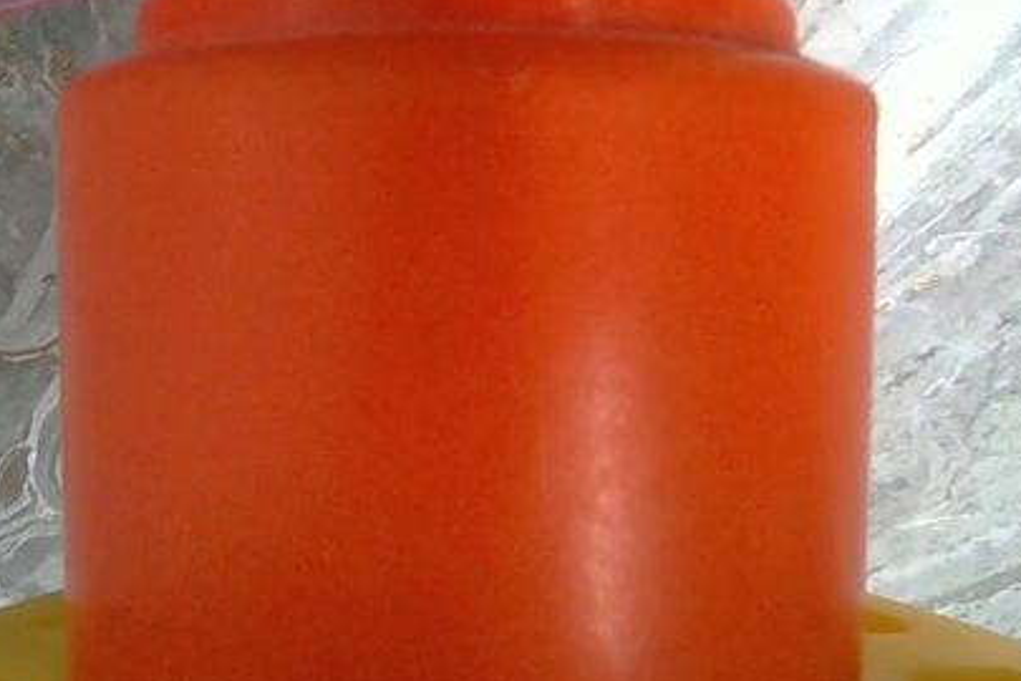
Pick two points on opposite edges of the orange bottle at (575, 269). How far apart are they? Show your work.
Physical size: about 5.1 cm
Opposite edges: (64, 269), (873, 269)
Size in pixels = 873 - 64 = 809 px
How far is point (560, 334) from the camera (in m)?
0.052
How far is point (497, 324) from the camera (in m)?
0.051
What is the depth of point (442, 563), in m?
0.052
